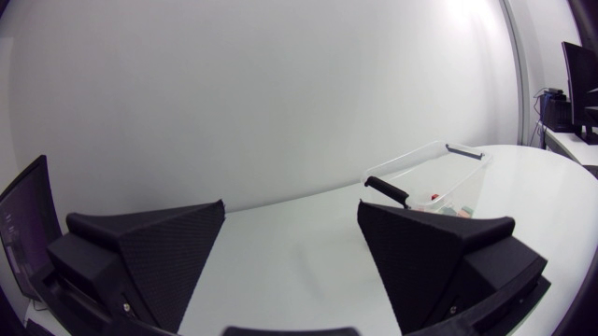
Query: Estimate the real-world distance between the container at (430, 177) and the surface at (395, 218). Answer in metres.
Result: approx 0.522 meters
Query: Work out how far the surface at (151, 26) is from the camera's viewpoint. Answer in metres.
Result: Its depth is about 0.561 meters.
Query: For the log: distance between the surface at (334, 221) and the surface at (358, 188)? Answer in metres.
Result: Looks like 0.202 meters.
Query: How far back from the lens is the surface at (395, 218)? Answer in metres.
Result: 0.070 meters.
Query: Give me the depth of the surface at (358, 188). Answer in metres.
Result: The depth is 0.716 meters.
